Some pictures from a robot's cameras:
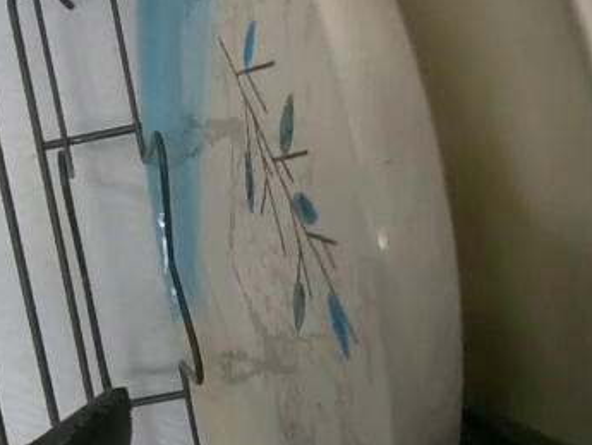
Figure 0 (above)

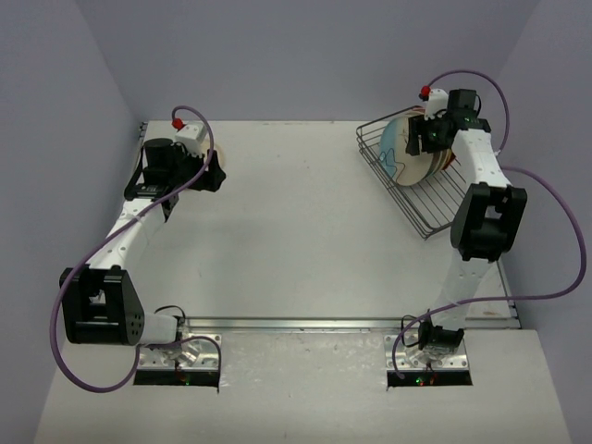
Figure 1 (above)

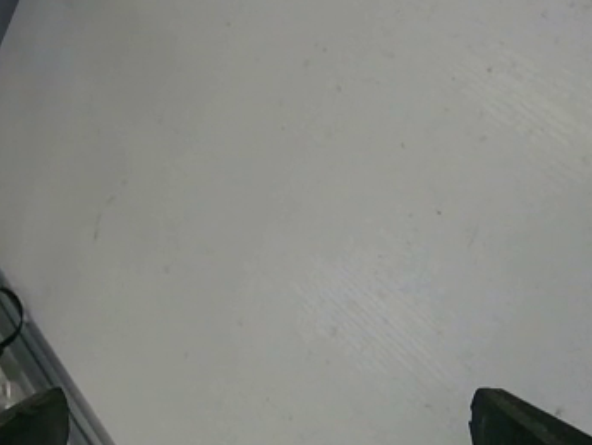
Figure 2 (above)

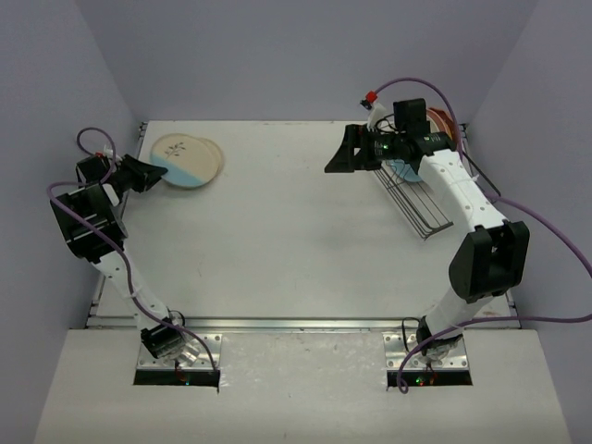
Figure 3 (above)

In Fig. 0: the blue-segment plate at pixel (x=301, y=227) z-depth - 12 cm
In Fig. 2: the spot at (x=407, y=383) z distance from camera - 39 cm
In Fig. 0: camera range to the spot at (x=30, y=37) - 30 cm
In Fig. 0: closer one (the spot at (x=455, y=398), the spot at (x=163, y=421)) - the spot at (x=455, y=398)
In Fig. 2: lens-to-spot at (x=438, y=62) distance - 41 cm
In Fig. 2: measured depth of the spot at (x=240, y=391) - 46 cm
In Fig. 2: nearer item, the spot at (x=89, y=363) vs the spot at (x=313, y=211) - the spot at (x=313, y=211)
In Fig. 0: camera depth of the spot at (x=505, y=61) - 11 cm
